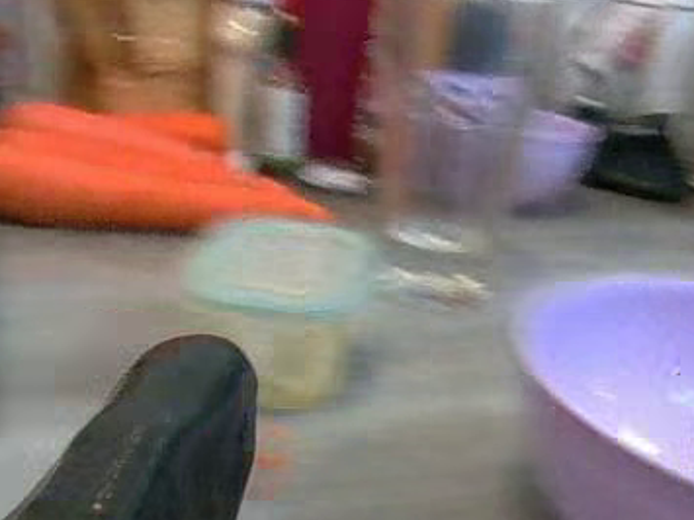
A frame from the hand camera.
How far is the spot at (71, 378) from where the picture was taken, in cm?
About 29 centimetres.
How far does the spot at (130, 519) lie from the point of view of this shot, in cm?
About 6 centimetres.
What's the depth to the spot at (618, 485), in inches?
About 7 inches.
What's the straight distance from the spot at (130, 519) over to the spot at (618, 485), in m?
About 0.14 metres.
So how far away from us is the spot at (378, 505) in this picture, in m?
About 0.23 metres.
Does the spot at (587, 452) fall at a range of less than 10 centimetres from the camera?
No.
